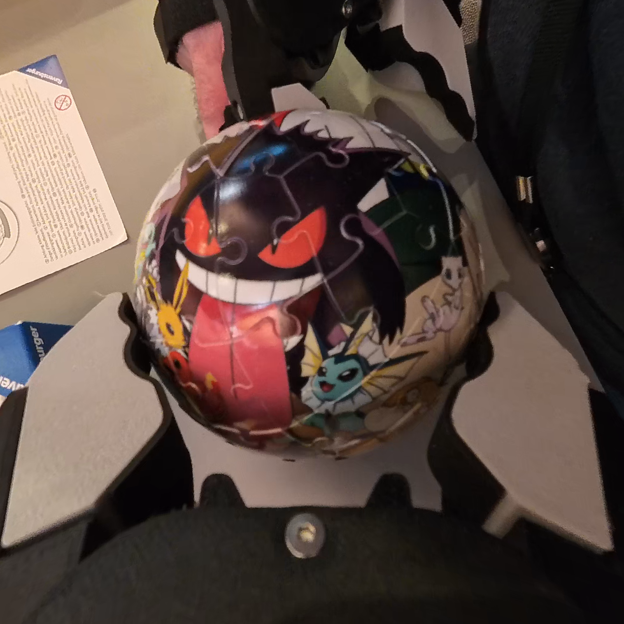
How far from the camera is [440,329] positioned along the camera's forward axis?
0.09 meters

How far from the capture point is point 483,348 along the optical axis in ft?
0.30

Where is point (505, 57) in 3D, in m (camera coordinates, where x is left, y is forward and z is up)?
(-0.092, 0.156, 0.122)

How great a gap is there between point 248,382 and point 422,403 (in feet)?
0.16

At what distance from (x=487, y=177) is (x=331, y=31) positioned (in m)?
0.14

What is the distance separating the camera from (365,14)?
0.465ft

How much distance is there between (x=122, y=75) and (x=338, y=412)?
27.5 centimetres

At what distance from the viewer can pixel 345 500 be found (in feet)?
0.65

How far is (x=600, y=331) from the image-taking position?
0.21 meters

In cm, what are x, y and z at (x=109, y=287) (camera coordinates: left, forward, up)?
(13.1, 21.2, 1.6)

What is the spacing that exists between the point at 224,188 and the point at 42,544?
0.08 meters

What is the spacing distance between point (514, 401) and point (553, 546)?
0.03m

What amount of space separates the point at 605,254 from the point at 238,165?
17.9 centimetres

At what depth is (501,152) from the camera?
0.20 metres

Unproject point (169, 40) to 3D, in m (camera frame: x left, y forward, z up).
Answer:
(0.070, 0.159, 0.133)

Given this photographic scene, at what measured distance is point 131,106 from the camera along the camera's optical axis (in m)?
0.22

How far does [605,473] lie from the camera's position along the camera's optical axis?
6.2 cm

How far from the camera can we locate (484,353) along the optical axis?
3.58 inches
